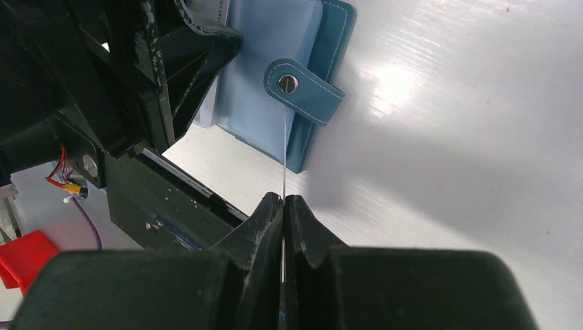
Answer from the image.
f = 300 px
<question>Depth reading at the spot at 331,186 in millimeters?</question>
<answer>193</answer>
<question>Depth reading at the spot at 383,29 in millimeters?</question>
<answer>144</answer>
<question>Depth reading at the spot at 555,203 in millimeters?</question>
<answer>132</answer>
